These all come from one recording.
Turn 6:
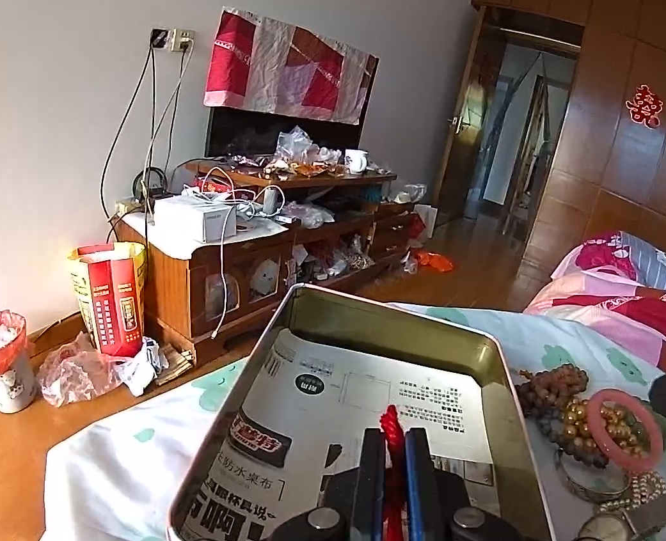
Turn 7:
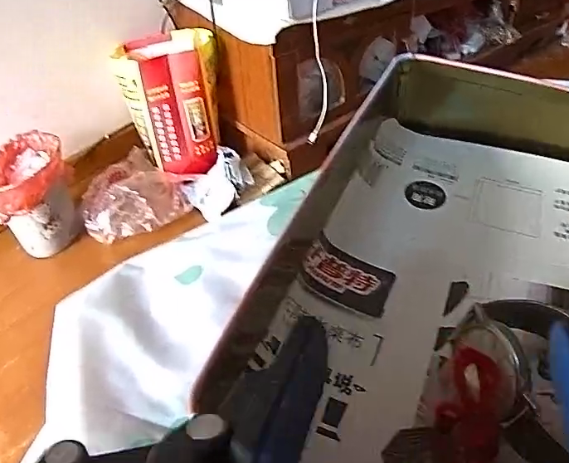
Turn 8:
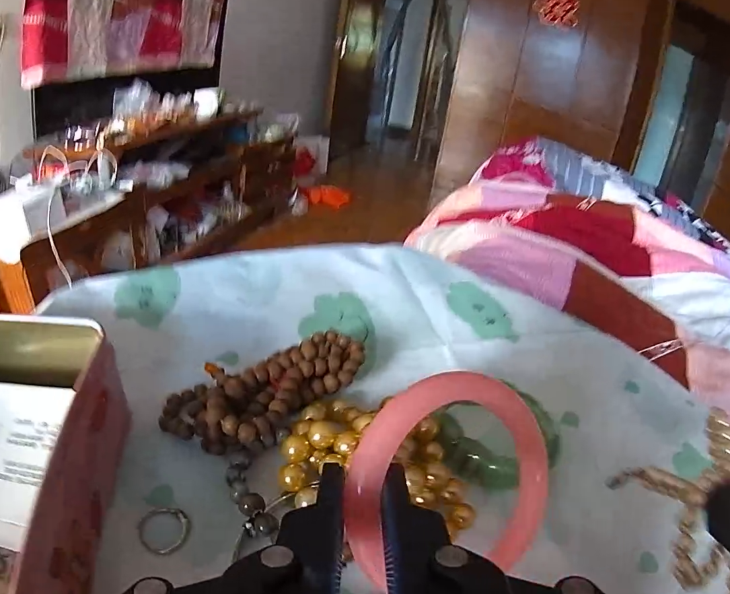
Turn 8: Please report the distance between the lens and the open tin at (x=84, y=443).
0.11 m
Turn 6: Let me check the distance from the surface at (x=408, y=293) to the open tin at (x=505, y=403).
1.69 m
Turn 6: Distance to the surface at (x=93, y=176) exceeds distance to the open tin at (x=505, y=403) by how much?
0.87 m
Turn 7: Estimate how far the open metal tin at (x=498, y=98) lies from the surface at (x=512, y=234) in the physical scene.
0.07 m
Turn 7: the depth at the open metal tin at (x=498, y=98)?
0.22 m
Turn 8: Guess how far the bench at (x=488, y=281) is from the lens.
0.30 m
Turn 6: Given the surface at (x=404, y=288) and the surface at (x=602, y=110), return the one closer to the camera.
the surface at (x=404, y=288)
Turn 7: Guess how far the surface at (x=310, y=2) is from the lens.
0.93 m
